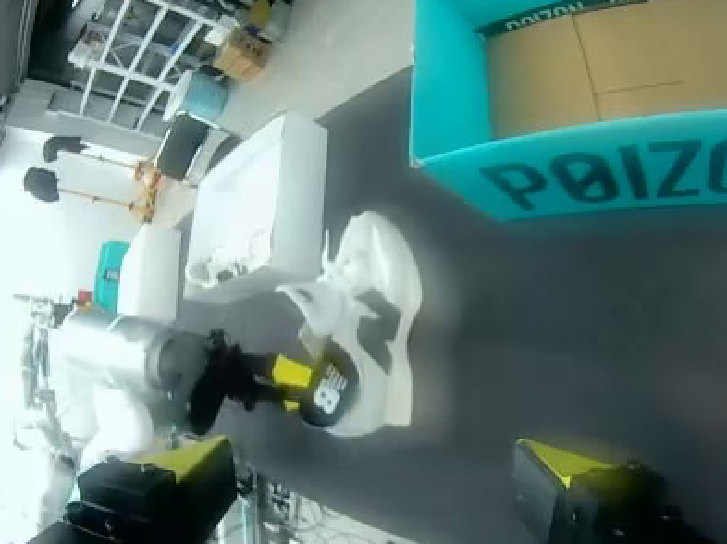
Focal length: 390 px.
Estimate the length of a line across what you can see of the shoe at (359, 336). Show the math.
Real size ~ 25.5 cm
Edge pixels: (342, 236), (375, 429)
Size in the image = sqrt((375 - 342)**2 + (429 - 236)**2) = 196 px
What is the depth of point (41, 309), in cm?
123.4
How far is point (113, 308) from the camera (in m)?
1.57
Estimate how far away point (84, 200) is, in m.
3.41
